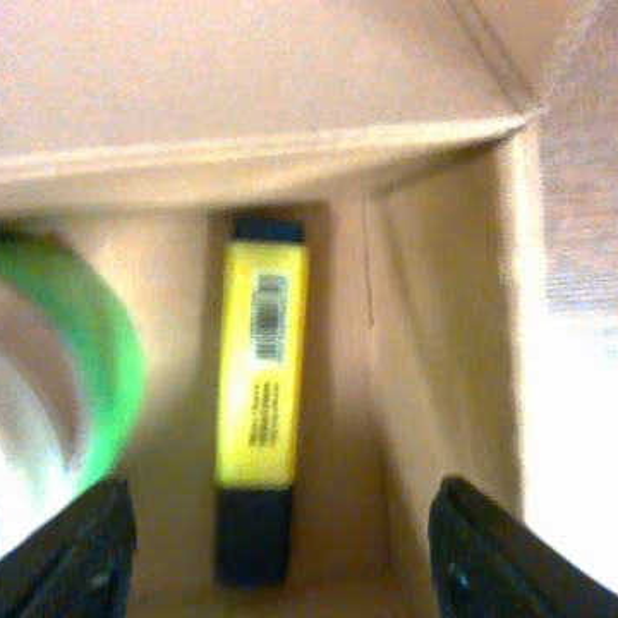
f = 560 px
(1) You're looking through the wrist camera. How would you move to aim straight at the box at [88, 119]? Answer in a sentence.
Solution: The alignment correction needed for the box in the gripper's own frame is 3.3 cm to the left and 6.0 cm up.
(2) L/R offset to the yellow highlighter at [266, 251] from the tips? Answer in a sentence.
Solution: The left/right gap between the gripper fingers and the yellow highlighter measures 0.8 cm to the left.
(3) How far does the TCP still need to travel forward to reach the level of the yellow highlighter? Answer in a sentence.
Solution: The remaining forward travel before the fingers are even with the yellow highlighter is 8.9 cm.
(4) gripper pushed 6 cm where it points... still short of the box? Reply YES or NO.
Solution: NO
